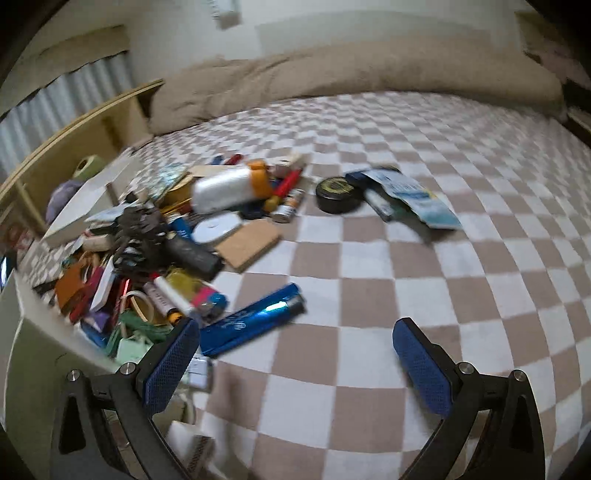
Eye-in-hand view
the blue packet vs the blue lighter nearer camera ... blue lighter
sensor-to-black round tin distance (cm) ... 21.3
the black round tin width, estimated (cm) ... 4.8
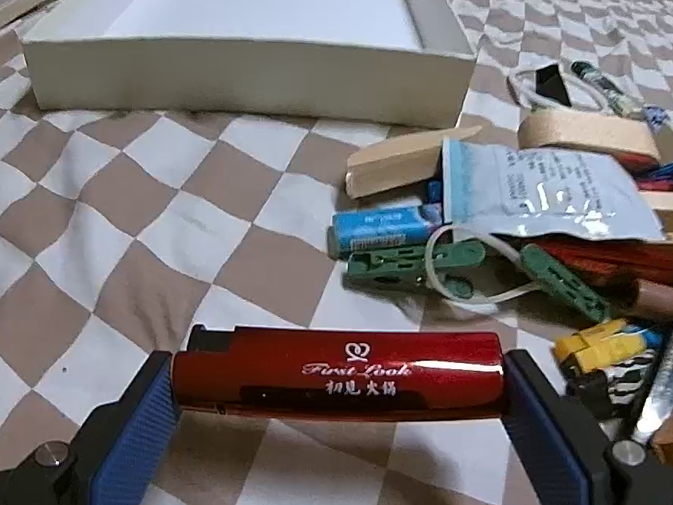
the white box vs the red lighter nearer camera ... red lighter
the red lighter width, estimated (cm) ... 2.1
